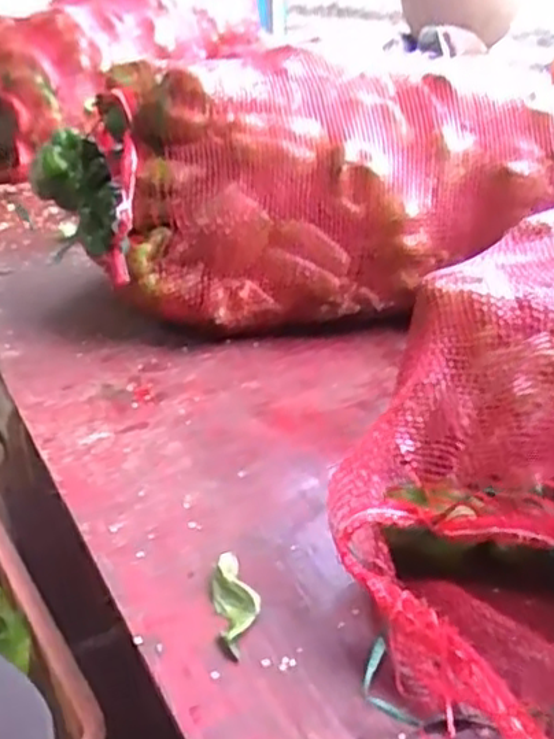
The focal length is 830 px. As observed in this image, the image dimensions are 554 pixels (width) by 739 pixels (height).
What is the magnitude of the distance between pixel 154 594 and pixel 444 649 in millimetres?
217

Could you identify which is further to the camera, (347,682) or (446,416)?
(446,416)

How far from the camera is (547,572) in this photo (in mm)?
588

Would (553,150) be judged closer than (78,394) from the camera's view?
No

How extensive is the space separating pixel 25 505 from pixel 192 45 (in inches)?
44.43

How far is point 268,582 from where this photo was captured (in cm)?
60.1

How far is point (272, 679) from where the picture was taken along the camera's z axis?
528 mm

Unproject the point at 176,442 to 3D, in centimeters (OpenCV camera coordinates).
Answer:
(-9.3, 6.8, 77.0)

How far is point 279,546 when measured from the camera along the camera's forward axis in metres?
0.634

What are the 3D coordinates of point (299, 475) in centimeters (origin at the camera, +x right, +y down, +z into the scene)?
(2.0, 9.3, 72.7)

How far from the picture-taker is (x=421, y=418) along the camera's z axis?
1.917ft

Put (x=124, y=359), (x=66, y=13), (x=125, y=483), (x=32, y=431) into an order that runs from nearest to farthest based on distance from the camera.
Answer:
(x=125, y=483), (x=32, y=431), (x=124, y=359), (x=66, y=13)

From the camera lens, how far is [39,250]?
46.69 inches

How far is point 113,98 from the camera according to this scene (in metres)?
0.949

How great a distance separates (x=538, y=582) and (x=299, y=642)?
0.184m

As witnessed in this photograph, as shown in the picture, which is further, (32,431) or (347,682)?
(32,431)

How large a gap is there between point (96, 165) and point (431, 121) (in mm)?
382

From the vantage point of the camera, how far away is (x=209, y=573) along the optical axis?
0.609m

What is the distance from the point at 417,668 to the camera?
0.520 meters

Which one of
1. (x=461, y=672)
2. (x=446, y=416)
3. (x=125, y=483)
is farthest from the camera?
(x=125, y=483)

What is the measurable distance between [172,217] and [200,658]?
505 mm

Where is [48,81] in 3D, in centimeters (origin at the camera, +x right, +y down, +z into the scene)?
(-39.8, -50.0, 153.1)

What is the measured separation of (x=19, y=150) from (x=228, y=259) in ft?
2.246
